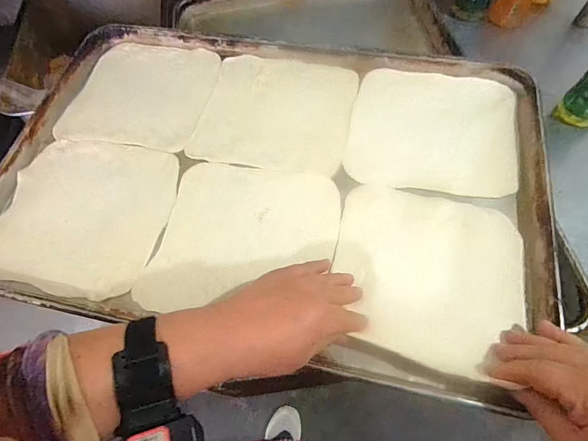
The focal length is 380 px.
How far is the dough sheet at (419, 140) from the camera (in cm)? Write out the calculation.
Opposite edges: (347, 135), (516, 135)
Actual size ~ 20.2 cm
Size in pixels = 516 - 347 = 169 px
Distance from the camera = focal length * actual size / size in pixels = 380 * 20.2 / 169 = 45.4 cm
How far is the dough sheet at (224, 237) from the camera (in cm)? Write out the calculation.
Opposite edges: (132, 298), (336, 187)
Actual size ~ 24.9 cm
Size in pixels = sqrt((336 - 132)**2 + (298 - 187)**2) = 232 px
Distance from the camera = focal length * actual size / size in pixels = 380 * 24.9 / 232 = 40.8 cm
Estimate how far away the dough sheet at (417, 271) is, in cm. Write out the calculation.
Opposite edges: (434, 197), (434, 369)
Actual size ~ 17.0 cm
Size in pixels = 369 - 197 = 172 px
Distance from the camera = focal length * actual size / size in pixels = 380 * 17.0 / 172 = 37.6 cm
